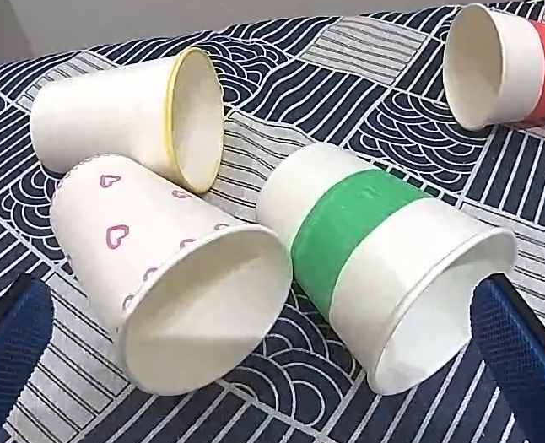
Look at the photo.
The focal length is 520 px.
Find the distance between the surface at (203,256) and the camera. Use millimetres. Just the number.
Answer: 185
Estimate the distance that separates the surface at (401,306) and the surface at (62,392). Use millimetres. Just the number.
Answer: 143
400 millimetres: is the surface at (297,413) farther than that from the camera? Answer yes or no.
Answer: No.
Tell me how far into the scene the surface at (218,337) sits, measured from the camera. Use millimetres. Just the number.
Answer: 208
